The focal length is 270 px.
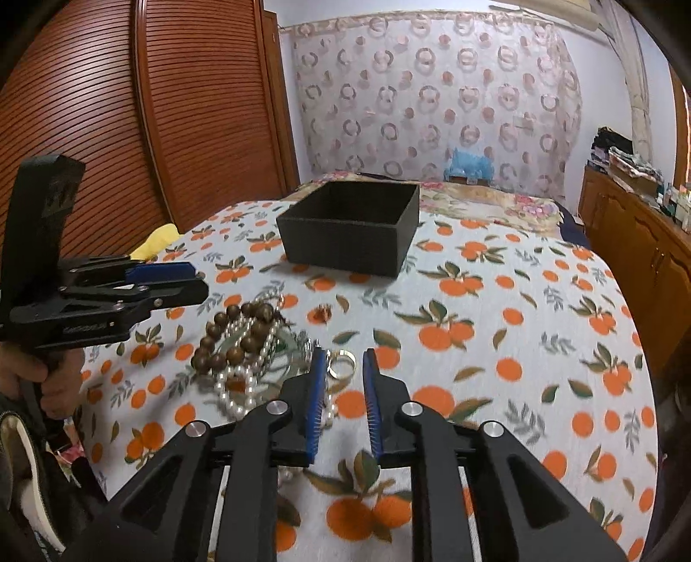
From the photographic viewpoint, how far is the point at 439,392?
15.9 cm

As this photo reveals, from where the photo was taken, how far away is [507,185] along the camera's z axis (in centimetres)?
165.7

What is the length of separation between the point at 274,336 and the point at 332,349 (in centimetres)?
4.5

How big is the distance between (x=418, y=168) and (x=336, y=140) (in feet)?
2.425

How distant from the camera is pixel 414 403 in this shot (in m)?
0.079

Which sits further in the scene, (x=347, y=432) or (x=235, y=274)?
(x=235, y=274)

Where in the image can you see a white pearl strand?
[235,389]

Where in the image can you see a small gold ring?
(343,362)

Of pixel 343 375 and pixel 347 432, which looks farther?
pixel 343 375

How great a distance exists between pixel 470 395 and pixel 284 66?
2590 mm

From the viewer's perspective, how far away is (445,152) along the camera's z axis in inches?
69.52

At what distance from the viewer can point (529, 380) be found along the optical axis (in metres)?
0.149

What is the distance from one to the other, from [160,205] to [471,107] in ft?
6.715

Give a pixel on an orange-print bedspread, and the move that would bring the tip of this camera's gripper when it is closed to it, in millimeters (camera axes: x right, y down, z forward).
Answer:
[496,311], offset (133, -19, 76)

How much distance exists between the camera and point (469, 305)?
21.5cm

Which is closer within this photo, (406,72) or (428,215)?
(428,215)

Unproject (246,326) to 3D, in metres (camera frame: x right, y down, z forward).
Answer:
(-0.082, 0.029, 0.212)

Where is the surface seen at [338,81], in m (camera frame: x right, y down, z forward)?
(-0.047, -1.712, 1.677)

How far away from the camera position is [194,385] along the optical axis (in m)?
0.180

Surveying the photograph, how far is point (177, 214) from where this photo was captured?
832mm
